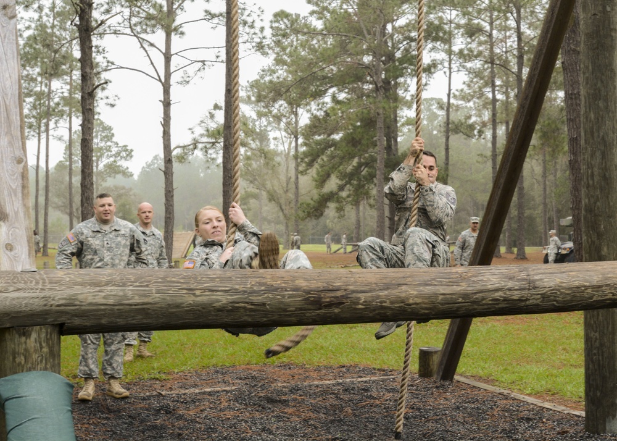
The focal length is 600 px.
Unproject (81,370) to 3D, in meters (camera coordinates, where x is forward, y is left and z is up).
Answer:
(5.81, 2.21, -1.46)

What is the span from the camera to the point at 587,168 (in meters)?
4.28

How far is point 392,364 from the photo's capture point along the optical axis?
796 cm

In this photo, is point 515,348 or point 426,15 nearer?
point 515,348

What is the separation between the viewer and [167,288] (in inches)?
101

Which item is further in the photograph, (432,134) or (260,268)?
(432,134)

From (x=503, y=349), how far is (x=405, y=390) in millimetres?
5398

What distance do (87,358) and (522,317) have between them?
379 inches

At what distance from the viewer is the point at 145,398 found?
19.5 ft

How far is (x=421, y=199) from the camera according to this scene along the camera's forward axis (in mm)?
4320

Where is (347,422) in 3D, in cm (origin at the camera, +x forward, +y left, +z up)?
(530, -34, -179)

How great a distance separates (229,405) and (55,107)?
28.8 m

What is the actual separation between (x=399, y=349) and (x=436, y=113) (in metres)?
72.7

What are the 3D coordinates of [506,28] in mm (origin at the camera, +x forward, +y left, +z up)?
(27422, -9131, 8847)

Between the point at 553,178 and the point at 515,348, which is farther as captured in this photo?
the point at 553,178

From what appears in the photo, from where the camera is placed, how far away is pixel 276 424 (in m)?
5.16

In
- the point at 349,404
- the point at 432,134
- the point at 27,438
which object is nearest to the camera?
the point at 27,438

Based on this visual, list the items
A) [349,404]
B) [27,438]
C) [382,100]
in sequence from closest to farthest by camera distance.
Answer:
[27,438]
[349,404]
[382,100]

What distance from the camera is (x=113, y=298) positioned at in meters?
2.52

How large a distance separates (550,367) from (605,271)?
509 centimetres

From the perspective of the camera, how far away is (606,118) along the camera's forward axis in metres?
4.18

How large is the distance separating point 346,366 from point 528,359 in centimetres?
266

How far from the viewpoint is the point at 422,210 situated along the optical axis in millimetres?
4457
